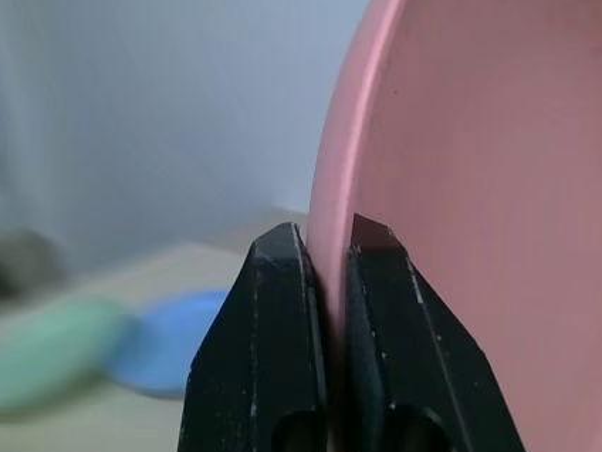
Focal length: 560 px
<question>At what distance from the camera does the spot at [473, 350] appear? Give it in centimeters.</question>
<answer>6.7 centimeters</answer>
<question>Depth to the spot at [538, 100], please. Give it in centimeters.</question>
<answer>15.9 centimeters</answer>
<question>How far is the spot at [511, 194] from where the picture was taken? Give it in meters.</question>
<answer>0.154 meters</answer>
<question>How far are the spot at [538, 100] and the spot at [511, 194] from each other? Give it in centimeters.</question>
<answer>2.8 centimeters</answer>
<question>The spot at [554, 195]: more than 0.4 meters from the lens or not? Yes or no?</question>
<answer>no</answer>
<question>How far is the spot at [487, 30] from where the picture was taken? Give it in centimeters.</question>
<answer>13.4 centimeters</answer>
